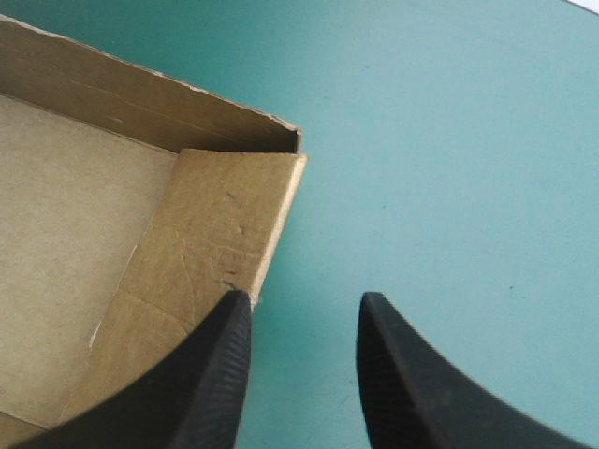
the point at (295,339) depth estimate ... 0.28 m
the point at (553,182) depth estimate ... 0.30 m
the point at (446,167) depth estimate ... 0.30 m
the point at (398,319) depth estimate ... 0.10 m
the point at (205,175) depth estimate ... 0.25 m
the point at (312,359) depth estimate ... 0.28 m
